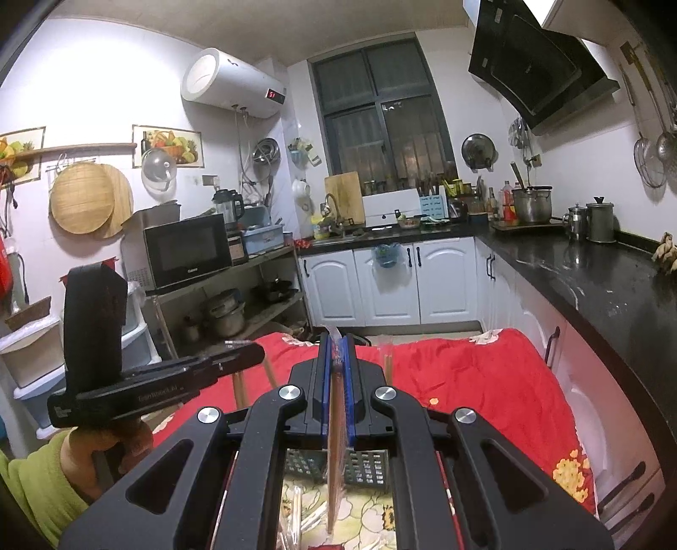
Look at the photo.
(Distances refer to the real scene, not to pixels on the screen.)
[request] I'm wondering how far the spot at column 506, row 371 is from the spot at column 199, row 258.
[reply] 117 cm
[request] How much farther from the viewer is the spot at column 217, row 147 than the spot at column 261, row 377?
[reply] 103 cm
[request] Who is nearer to the camera, the spot at column 199, row 258 or the spot at column 506, row 371?
[reply] The spot at column 506, row 371
[request] The spot at column 385, row 93 vs the spot at column 225, row 329: is the first one farther from the camera? True or false?
[reply] True
[request] Find the distance between the spot at column 361, row 93 and the camera.
[reply] 205 cm
